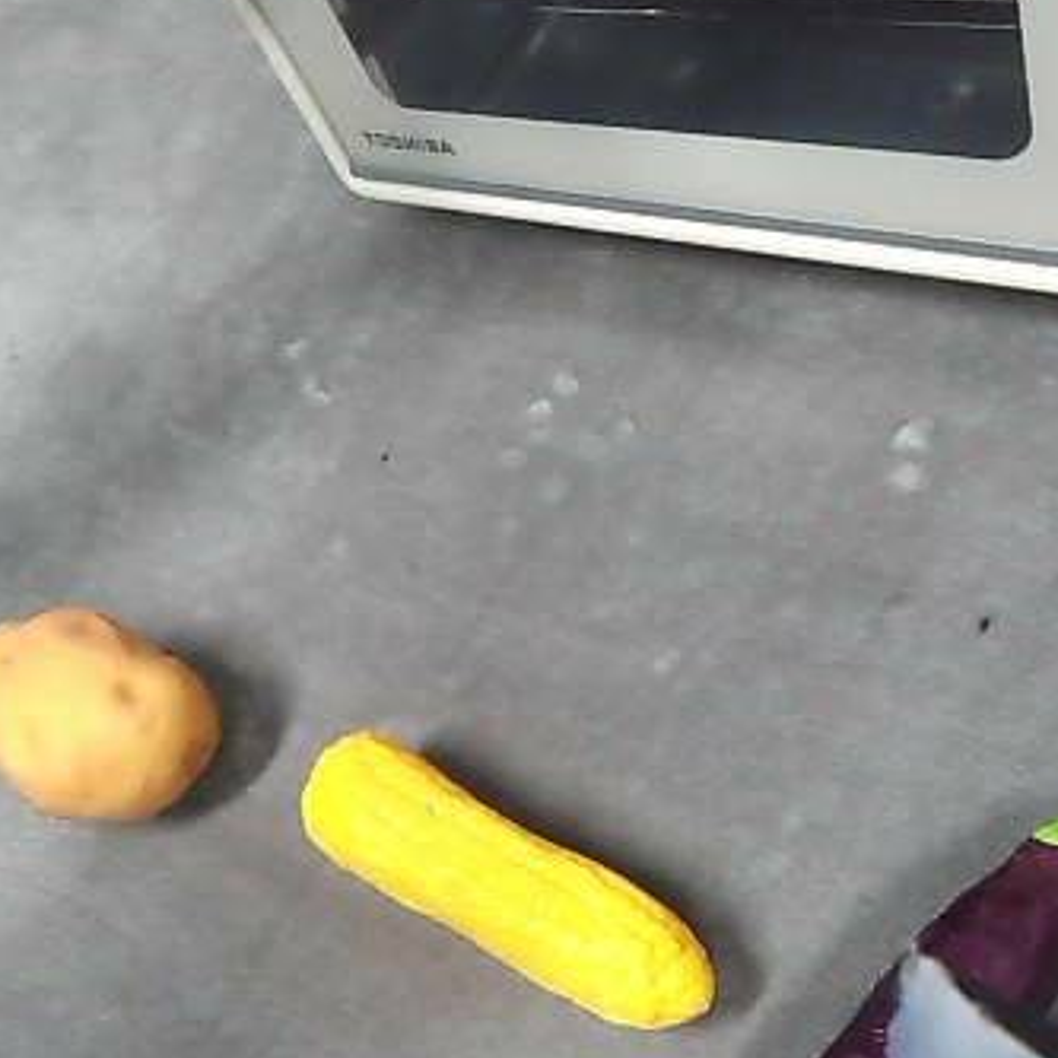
Operator: Is it wrong to say that the potato at (x=90, y=716) sits left of the bumpy yellow corn cob at (x=560, y=919) from the camera's point of view?
Robot: no
Operator: If I tell you to grab whichever is farther left in the image, which do you take, the potato at (x=90, y=716) or the bumpy yellow corn cob at (x=560, y=919)?
Robot: the potato
Operator: Which is safer from a crop that removes the bottom part of the photo, the bumpy yellow corn cob at (x=560, y=919) or the potato at (x=90, y=716)?
Robot: the potato
Operator: If the photo were flipped upside down, which of the potato at (x=90, y=716) or the bumpy yellow corn cob at (x=560, y=919) would end up nearer the top edge?
Robot: the bumpy yellow corn cob
